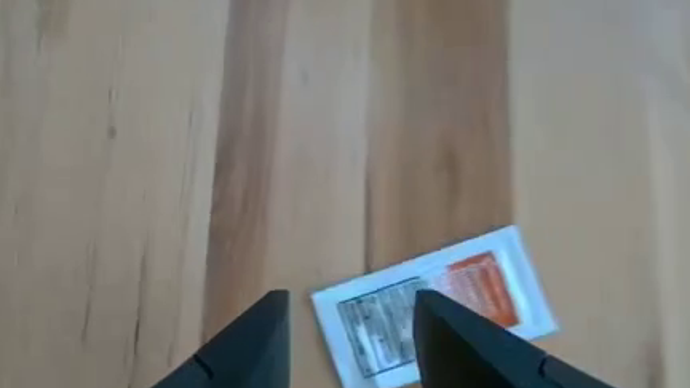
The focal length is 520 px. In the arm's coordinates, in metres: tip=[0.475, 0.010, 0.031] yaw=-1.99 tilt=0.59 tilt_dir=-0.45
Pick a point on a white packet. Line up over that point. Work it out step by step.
White packet: at (479, 270)
Going straight down, the gripper lands at: (341, 320)
Error right in the picture ≈ 0.041 m
Error up in the picture ≈ 0.015 m
Picture right, in the arm's axes = (cos(yaw), sin(yaw)) = (cos(-1.99), sin(-1.99)) = (-0.407, -0.913)
Picture up, in the arm's axes = (-sin(yaw), cos(yaw)) = (0.913, -0.407)
Move = error right · picture right + error up · picture up = 0.041 · (-0.407, -0.913) + 0.015 · (0.913, -0.407) = (-0.003, -0.044) m
Target = tip + move = (0.475, 0.010) + (-0.003, -0.044) = (0.472, -0.034) m
Distance to move = √((-0.003)² + (-0.044)²) = 0.044 m
Lined up before moving (within 0.02 m)? 0.044 ≥ 0.02, so no
